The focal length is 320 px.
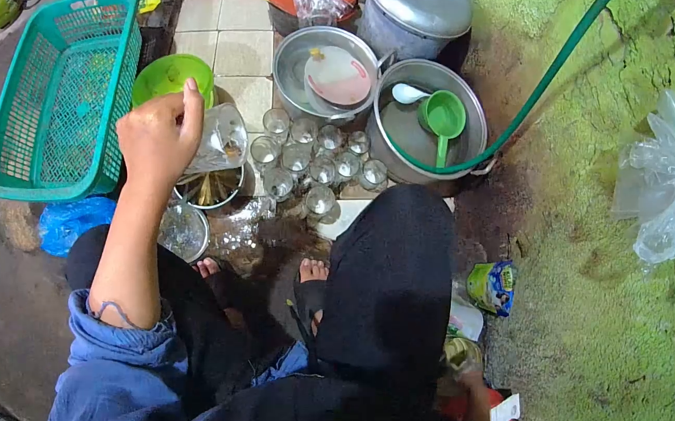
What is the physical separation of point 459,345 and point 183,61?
3.615 ft

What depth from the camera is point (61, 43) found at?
636 millimetres

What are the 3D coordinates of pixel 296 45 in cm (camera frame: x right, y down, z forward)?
(-10.7, -47.7, 83.3)

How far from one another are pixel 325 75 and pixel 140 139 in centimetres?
69.7

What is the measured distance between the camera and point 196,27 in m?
0.897

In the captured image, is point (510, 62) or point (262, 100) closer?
point (510, 62)

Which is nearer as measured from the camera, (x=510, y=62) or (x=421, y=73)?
(x=510, y=62)

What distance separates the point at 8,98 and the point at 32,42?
0.667 feet

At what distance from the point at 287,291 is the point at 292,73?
59.6 cm

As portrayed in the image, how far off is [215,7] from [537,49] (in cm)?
105.9

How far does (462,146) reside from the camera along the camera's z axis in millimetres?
920

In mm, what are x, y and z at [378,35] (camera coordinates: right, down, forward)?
(136, -502, 829)

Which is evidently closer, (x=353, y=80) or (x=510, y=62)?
(x=510, y=62)

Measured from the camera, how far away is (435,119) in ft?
3.160

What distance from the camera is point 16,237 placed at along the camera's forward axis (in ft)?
1.987

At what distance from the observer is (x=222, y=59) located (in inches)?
35.93

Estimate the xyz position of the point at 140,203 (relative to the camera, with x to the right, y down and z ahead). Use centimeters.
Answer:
(-19.6, -0.4, 27.8)

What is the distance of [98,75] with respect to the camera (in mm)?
712

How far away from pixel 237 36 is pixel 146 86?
1.315 feet

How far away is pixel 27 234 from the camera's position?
627 millimetres

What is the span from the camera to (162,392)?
25.8 cm
